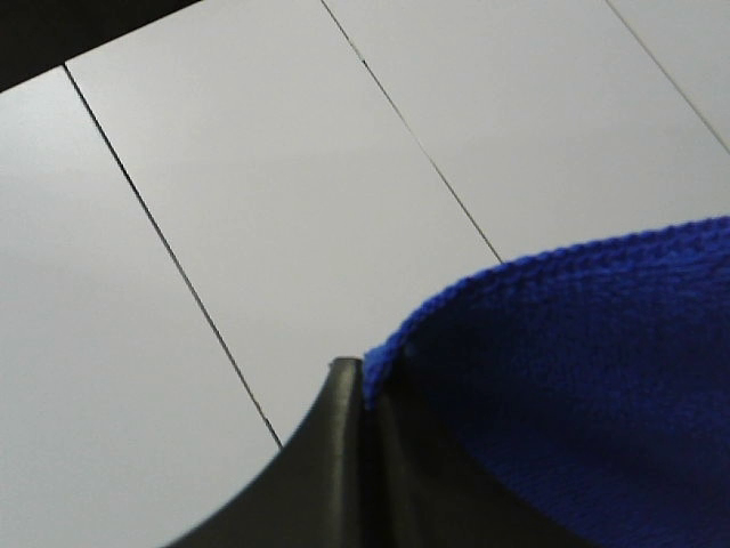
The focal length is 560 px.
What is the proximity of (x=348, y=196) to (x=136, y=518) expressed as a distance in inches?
19.96

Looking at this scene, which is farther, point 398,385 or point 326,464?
point 398,385

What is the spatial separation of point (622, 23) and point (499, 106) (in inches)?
10.30

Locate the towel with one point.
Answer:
(592,376)

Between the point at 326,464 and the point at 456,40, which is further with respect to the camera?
the point at 456,40

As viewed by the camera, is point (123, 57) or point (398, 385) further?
point (123, 57)

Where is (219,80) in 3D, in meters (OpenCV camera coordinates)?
(-0.219, -0.258, 0.866)

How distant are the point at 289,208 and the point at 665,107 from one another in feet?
1.995

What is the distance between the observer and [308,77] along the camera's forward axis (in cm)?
87.5

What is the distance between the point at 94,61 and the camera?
0.862 meters

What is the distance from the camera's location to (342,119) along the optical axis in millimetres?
862

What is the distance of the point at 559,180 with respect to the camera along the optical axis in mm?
858

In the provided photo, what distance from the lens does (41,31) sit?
1.819 m

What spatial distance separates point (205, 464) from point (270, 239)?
1.019 ft

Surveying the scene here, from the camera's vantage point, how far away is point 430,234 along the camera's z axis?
830 mm

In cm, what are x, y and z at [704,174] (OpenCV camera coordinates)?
(52.4, -11.5, 87.2)

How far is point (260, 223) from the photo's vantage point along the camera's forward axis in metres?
0.816

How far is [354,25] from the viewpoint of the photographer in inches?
35.43
